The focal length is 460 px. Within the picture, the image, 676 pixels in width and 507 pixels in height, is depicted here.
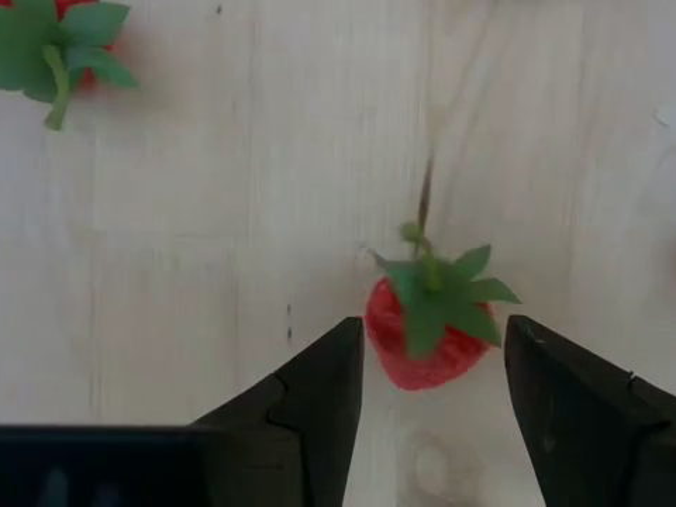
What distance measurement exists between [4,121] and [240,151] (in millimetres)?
70

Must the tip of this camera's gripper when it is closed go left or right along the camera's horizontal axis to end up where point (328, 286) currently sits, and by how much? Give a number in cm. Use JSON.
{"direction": "left", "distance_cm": 2.3}

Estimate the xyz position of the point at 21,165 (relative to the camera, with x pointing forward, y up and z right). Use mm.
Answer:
(142, 26, -92)

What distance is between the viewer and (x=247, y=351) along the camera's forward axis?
0.137m

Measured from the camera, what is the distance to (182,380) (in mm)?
140

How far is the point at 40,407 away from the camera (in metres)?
0.145

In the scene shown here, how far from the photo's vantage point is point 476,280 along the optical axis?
0.406 ft

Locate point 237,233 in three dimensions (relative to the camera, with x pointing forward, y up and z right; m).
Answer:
(0.136, 0.006, -0.029)

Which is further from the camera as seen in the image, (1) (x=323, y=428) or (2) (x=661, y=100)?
(2) (x=661, y=100)

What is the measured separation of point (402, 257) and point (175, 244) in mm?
66

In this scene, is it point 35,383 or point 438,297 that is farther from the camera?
point 35,383

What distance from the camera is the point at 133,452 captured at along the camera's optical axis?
3.5 centimetres

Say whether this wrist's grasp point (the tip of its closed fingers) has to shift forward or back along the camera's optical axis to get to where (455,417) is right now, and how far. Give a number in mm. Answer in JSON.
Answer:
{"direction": "forward", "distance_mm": 24}

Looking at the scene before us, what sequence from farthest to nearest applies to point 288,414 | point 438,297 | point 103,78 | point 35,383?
1. point 35,383
2. point 103,78
3. point 438,297
4. point 288,414

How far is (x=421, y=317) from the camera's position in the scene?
0.332 ft

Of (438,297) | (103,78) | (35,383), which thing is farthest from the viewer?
(35,383)

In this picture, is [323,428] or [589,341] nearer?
[323,428]

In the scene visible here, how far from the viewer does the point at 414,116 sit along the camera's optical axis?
12.9 cm

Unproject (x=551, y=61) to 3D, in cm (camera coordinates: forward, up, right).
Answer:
(12.4, 5.5, 6.1)

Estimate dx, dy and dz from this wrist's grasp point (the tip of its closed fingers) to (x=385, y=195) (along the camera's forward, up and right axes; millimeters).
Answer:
(23, 37, -7)

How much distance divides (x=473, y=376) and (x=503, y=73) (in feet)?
0.288

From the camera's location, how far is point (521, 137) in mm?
126

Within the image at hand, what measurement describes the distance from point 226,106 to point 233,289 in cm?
5.3

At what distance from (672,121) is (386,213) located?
86mm

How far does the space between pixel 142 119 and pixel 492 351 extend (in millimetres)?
116

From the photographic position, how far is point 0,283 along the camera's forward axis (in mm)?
145

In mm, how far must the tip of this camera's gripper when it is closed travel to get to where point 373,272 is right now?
30
